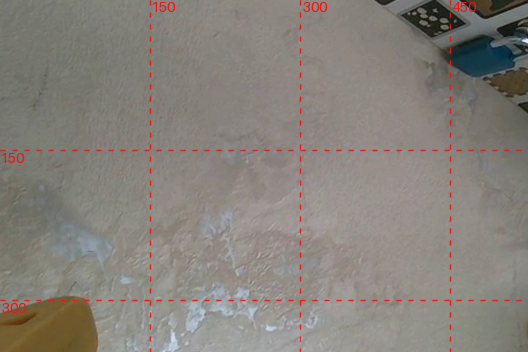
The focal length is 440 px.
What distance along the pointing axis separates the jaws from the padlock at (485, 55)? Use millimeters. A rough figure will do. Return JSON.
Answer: {"answer_mm": 162}
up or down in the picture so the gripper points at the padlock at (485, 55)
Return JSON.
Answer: {"answer": "up"}
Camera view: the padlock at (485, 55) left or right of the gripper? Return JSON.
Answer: {"answer": "right"}
